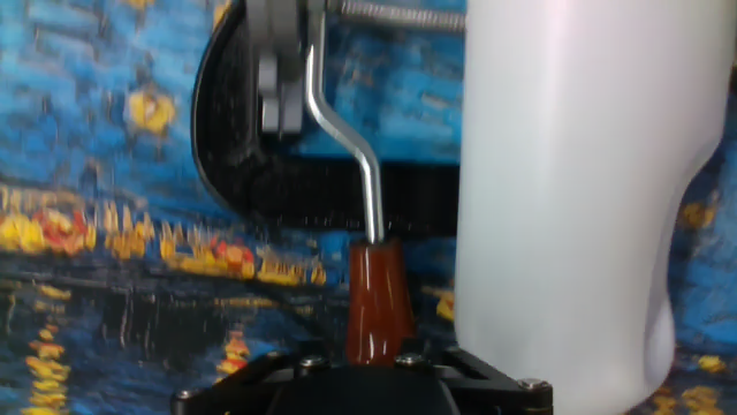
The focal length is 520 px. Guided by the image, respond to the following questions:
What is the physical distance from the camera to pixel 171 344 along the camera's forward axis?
0.314m

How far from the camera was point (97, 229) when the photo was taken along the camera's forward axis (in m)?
0.307

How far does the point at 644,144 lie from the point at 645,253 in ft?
0.158

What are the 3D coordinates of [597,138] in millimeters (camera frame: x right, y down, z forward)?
(94, -27, 219)

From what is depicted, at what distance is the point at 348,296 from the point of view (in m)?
0.321

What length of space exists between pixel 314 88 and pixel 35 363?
9.18 inches

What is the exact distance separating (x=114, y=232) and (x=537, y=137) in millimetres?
242

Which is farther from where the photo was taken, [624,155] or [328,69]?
[328,69]

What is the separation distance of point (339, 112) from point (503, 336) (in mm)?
157

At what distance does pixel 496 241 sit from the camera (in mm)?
245

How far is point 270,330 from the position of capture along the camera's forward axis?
31.8 cm

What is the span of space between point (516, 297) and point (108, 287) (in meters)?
0.232

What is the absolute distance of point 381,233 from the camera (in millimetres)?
286

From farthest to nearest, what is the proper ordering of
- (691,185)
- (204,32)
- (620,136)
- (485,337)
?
(691,185) → (204,32) → (485,337) → (620,136)

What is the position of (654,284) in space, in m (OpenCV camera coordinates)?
(0.139, 0.040, 0.257)

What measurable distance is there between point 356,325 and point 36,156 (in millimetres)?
208

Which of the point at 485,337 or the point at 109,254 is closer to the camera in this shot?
the point at 485,337

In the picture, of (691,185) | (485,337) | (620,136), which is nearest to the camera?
(620,136)

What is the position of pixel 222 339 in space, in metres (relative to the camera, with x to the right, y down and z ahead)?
(-0.090, 0.083, 0.316)

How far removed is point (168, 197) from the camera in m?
0.308

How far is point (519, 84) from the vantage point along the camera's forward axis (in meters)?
0.224

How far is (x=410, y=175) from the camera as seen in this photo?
31.6cm
